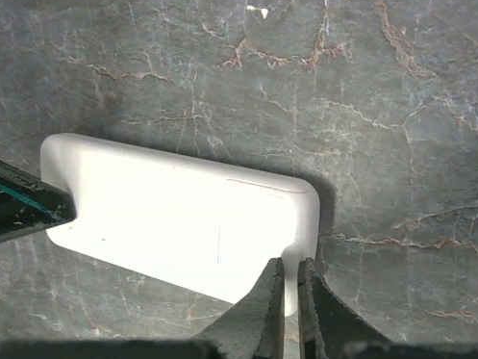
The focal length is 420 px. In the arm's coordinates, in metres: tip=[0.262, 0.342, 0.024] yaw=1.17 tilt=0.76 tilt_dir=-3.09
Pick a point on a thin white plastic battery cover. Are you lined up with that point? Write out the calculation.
Thin white plastic battery cover: pixel (188, 219)
Where the gripper would land if lowered straight down: (309, 252)
Error right in the picture ≈ -0.044 m
Error up in the picture ≈ 0.014 m
Picture right, in the arm's axes = (cos(yaw), sin(yaw)) = (cos(1.17), sin(1.17)) = (0.390, 0.921)
Picture up, in the arm's axes = (-sin(yaw), cos(yaw)) = (-0.921, 0.390)
Move = error right * picture right + error up * picture up = -0.044 * (0.390, 0.921) + 0.014 * (-0.921, 0.390) = (-0.030, -0.035) m
New position = tip + move = (0.262, 0.342) + (-0.030, -0.035) = (0.232, 0.307) m
Length of the move = sqrt((-0.030)^2 + (-0.035)^2) = 0.046 m
Lined up (within 0.02 m)? 0.046 >= 0.02, so no
